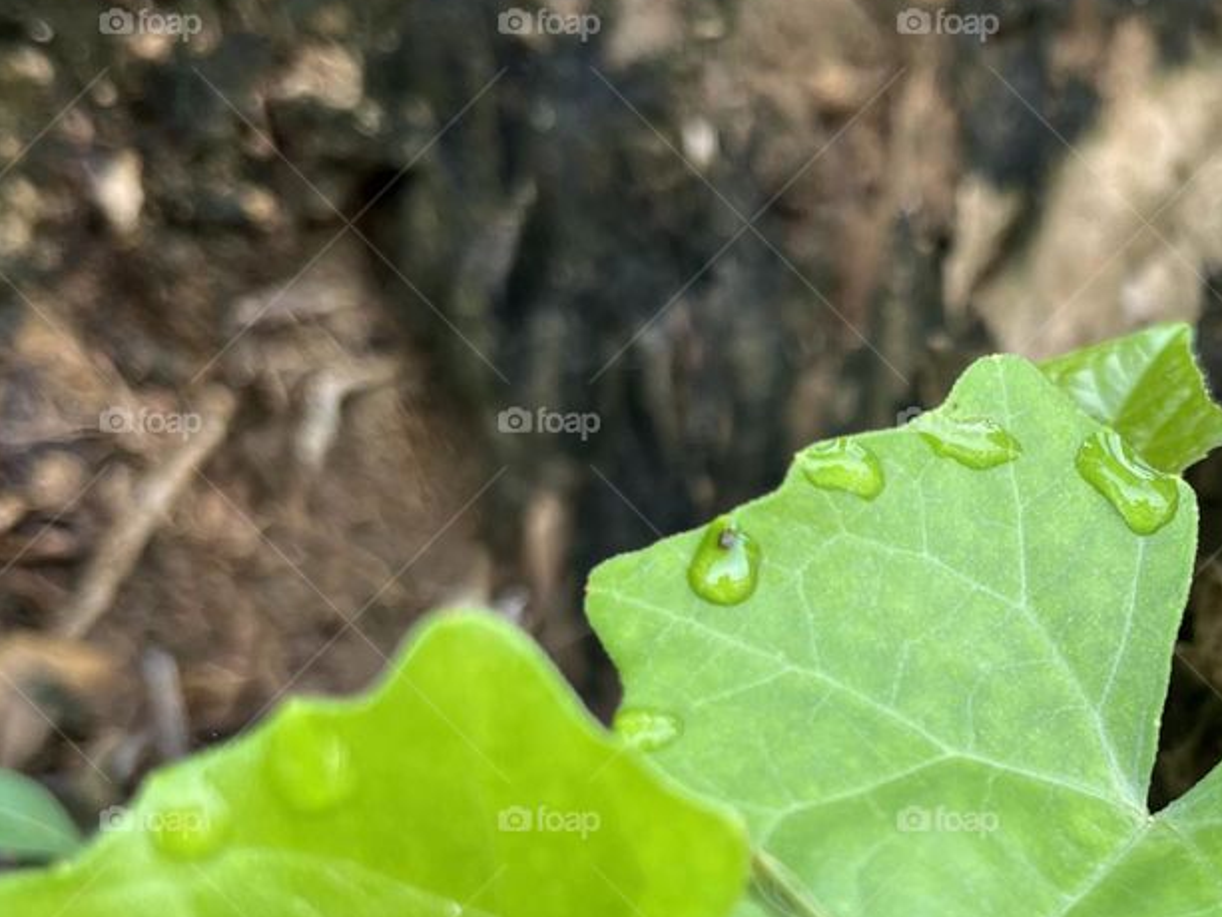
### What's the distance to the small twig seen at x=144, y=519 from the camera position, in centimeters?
Approximately 31.0 cm.

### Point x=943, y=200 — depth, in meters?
The camera is 0.283 m from point x=943, y=200.

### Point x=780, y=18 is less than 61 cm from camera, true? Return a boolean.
true

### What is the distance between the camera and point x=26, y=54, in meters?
The camera is 0.282 m from point x=26, y=54.

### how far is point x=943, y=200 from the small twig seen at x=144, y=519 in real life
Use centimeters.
Somewhere around 9.3 cm.

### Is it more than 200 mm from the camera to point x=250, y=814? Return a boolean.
false

